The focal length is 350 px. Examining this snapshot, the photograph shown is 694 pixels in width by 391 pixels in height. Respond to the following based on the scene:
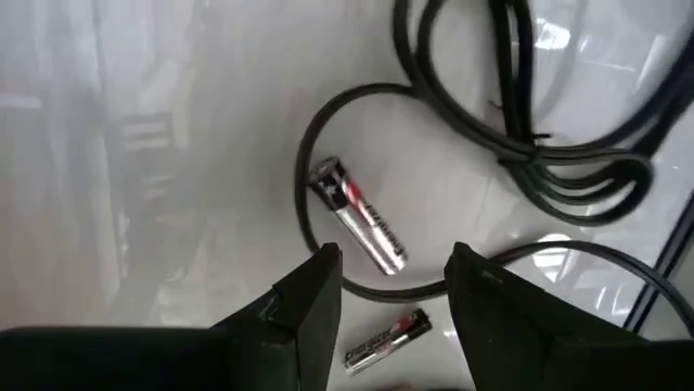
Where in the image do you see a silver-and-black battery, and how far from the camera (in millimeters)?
[358,218], 129 millimeters

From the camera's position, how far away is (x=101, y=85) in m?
0.098

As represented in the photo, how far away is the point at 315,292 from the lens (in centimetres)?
7.1

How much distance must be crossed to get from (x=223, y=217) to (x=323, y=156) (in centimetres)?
4.1

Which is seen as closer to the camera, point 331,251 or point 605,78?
point 331,251

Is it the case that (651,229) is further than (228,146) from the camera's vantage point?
Yes

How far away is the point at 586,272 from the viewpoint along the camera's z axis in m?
0.184

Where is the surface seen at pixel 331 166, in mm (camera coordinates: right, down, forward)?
(-6, -11, 121)

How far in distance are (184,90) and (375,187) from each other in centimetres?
7.1

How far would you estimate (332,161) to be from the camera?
0.122 metres

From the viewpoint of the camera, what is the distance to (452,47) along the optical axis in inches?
4.74

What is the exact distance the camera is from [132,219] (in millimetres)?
114

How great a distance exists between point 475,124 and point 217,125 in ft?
0.283

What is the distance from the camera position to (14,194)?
0.102 metres

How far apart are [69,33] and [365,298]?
13.1 centimetres

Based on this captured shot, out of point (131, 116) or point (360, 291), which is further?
point (360, 291)

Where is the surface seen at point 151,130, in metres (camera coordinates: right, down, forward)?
(-0.061, -0.021, 0.106)

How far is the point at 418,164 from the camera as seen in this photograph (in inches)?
5.27
